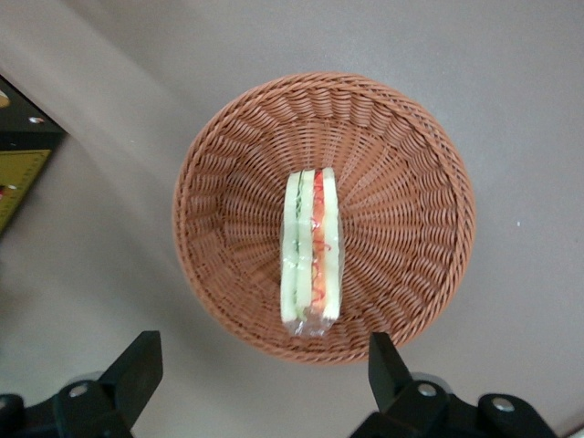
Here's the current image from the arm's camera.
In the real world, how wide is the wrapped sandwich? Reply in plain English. I'd say 5.4cm.
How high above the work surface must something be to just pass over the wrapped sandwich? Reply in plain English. It reaches 12.9cm.
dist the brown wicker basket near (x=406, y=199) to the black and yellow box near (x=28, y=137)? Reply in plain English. Roughly 39.1cm in a straight line.
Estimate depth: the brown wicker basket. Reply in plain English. Its depth is about 36.6cm.
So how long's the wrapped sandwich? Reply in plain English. It's about 15.6cm long.
